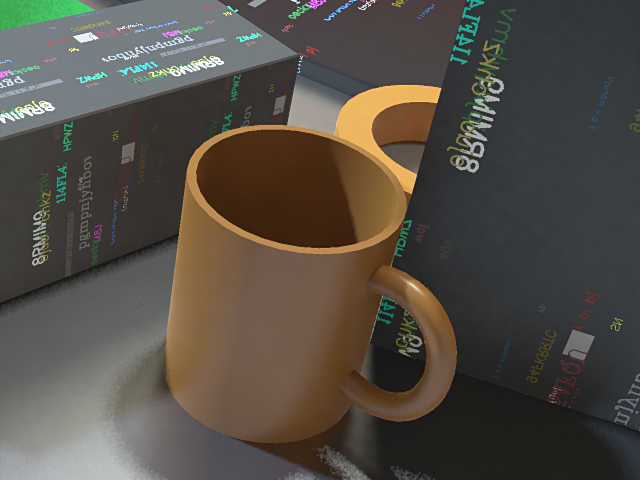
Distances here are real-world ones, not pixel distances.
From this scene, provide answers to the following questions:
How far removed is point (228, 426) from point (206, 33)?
0.576ft

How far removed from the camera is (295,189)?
40.7cm

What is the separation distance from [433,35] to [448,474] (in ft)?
1.119

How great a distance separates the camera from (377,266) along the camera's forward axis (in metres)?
0.355

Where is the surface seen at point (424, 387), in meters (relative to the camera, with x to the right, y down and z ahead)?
(0.035, 0.049, 0.359)

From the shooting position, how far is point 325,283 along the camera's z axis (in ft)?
1.129

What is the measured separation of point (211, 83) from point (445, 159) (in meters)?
0.108

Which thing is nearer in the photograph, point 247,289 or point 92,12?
point 247,289

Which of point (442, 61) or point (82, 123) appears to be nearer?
point (82, 123)

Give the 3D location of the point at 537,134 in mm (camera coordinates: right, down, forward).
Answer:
(74, -36, 367)

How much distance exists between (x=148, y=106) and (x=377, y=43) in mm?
250

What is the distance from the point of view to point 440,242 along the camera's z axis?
402 millimetres

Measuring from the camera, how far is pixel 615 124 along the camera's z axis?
35.7 centimetres

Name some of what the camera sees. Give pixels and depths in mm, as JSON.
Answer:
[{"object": "mug", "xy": [289, 306], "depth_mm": 347}]

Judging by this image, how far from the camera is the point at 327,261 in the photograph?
33.8 centimetres

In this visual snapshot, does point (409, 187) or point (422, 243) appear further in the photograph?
point (409, 187)

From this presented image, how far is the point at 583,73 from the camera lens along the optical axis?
13.80 inches

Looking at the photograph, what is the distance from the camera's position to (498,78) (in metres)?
0.360
